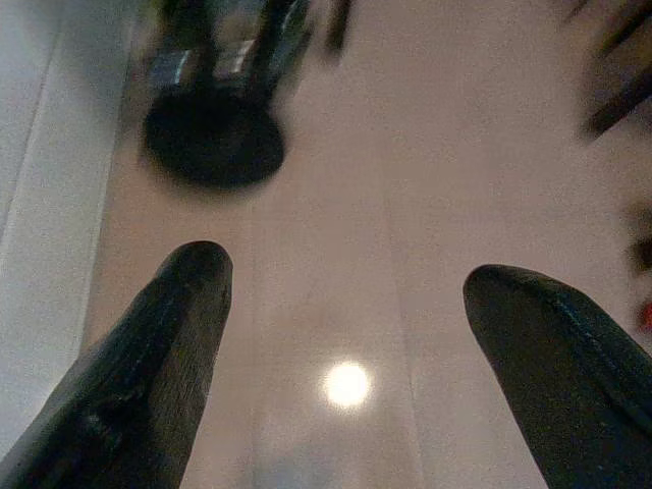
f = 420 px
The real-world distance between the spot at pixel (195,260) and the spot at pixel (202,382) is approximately 1.0 inches.
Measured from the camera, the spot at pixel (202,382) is 3.2 inches away.
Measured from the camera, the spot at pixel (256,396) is 28.1 inches away.
